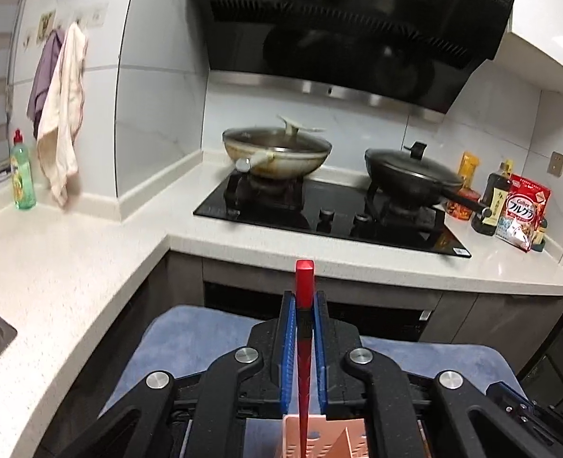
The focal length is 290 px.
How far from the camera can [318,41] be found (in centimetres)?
78.0

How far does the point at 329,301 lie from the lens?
0.671 m

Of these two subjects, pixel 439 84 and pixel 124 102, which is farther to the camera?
pixel 439 84

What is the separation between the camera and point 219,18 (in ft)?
2.407

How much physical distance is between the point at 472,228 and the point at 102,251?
44.87 inches

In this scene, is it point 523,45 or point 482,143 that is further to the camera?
point 482,143

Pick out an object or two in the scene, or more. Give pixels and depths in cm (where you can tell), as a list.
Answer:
- red chopstick (303, 365)
- white counter (67, 276): 42.5 cm
- black hob (332, 219): 74.1 cm

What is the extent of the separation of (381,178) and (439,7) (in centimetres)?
53.3

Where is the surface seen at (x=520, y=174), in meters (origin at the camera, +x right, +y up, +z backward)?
(1.127, 0.254, -1.016)

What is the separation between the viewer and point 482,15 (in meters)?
0.479

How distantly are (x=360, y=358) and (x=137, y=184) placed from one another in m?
0.754

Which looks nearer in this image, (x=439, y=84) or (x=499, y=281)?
(x=499, y=281)

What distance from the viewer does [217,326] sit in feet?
1.557

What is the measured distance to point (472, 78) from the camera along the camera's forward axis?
0.877 m

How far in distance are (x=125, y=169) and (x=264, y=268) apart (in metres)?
0.410

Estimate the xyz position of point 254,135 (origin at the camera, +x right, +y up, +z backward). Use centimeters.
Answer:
(-7.7, 25.3, -76.3)

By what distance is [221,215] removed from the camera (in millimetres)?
714

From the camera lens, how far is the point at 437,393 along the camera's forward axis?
0.059m
